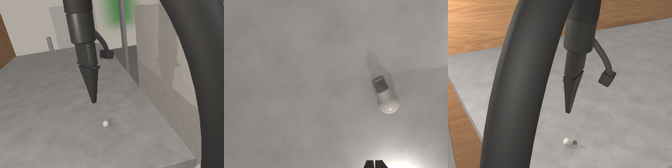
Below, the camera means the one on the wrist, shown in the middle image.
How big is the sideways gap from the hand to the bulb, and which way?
0.6 inches right
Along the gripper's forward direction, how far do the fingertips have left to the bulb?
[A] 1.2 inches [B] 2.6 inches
B
